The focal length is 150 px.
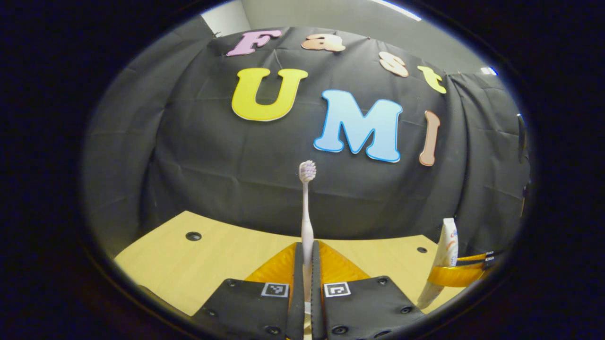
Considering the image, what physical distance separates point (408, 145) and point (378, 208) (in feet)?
1.298

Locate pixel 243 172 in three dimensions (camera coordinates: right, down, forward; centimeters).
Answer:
(-26.4, 0.3, 62.5)

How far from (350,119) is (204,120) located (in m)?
0.709

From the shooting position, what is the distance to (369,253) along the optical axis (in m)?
0.434

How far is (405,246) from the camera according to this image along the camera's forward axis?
0.458 m

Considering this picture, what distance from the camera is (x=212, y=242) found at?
14.44 inches

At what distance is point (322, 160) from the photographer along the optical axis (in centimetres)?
63.4

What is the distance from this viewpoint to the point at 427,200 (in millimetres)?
647

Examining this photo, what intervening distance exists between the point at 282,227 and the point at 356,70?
0.977m

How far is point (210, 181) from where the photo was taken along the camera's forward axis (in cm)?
61.2

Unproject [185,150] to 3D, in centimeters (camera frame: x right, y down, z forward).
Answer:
(-60.2, -12.0, 58.7)

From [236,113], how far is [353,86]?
59.0 cm

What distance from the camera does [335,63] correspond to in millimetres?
572

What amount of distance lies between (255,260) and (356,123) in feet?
2.342

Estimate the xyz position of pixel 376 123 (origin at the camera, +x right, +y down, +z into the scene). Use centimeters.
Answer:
(34.4, -25.4, 61.1)

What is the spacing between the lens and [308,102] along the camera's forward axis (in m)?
0.617

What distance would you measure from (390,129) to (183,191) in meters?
1.112

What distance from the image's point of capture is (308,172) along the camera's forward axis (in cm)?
15.3
